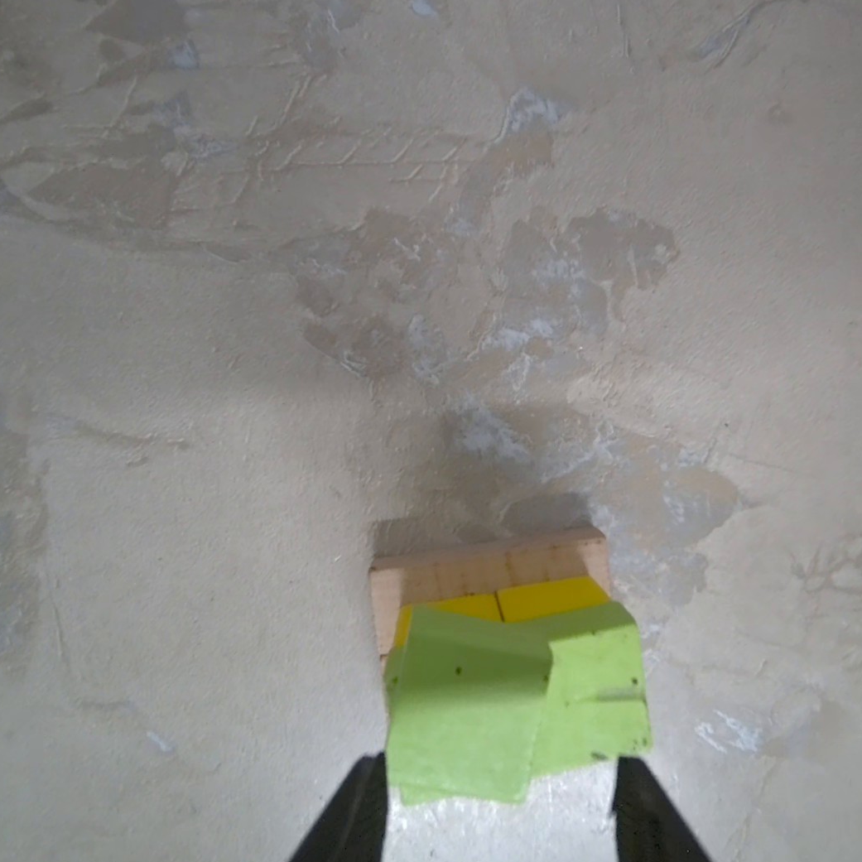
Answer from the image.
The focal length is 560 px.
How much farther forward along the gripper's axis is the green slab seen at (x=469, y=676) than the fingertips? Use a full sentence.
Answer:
Depth-wise, along the approach, the green slab seen at (x=469, y=676) lies in front of the fingers by 1.9 centimeters.
